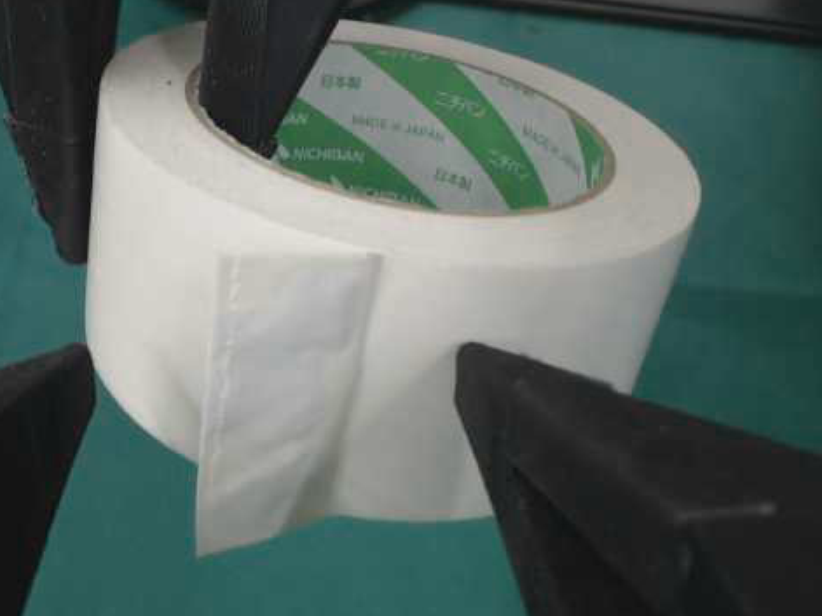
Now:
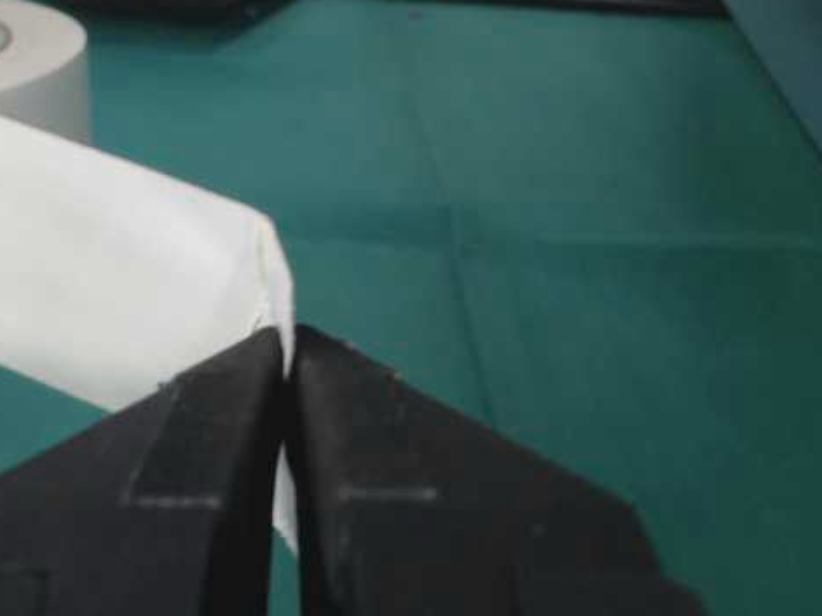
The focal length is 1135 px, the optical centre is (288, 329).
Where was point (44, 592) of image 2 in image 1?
on the gripper
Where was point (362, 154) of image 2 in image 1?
hidden
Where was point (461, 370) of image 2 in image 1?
hidden
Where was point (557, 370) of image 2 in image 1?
hidden
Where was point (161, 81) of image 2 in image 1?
hidden
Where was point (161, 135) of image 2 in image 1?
hidden
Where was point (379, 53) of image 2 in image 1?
hidden
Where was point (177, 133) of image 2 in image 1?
hidden
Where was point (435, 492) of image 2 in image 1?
on the gripper
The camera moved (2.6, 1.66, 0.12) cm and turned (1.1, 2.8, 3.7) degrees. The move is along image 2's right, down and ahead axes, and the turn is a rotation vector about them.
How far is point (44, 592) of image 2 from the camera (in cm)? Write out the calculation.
In image 1: it moves with the camera, so can't triangulate
Depth ≈ 7.6 cm
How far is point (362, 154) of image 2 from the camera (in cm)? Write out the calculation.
In image 1: hidden, so can't triangulate
Depth ≈ 57.3 cm
